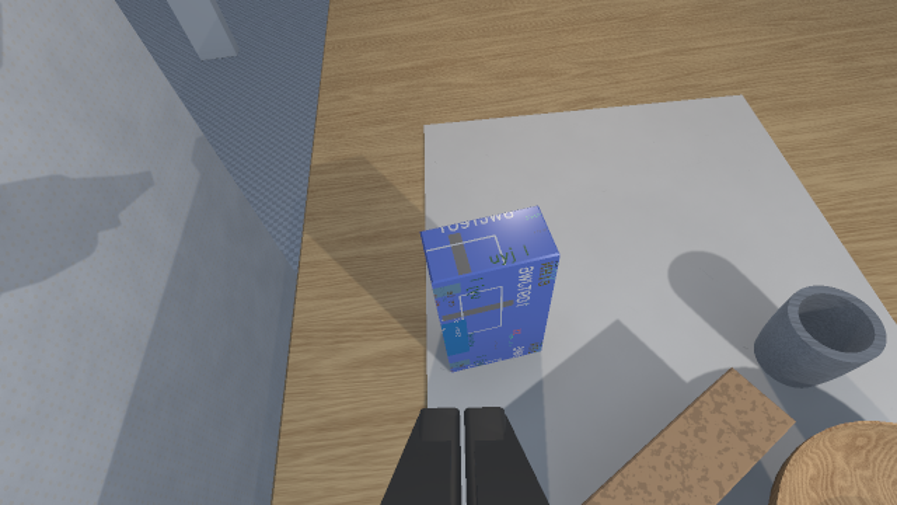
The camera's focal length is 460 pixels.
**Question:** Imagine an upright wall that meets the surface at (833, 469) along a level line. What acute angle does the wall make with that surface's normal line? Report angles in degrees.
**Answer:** 39

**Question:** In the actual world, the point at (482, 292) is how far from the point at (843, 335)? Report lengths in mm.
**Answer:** 193

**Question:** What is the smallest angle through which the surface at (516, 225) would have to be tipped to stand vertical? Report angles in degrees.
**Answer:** 90

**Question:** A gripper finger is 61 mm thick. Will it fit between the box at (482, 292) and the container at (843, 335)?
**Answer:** yes

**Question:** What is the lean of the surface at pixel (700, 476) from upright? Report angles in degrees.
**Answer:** 90

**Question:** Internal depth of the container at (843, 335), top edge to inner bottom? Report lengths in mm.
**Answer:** 41

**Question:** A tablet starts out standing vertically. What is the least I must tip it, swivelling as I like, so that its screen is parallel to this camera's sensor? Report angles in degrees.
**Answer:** 54

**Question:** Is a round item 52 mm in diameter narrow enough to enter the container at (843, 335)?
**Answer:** no

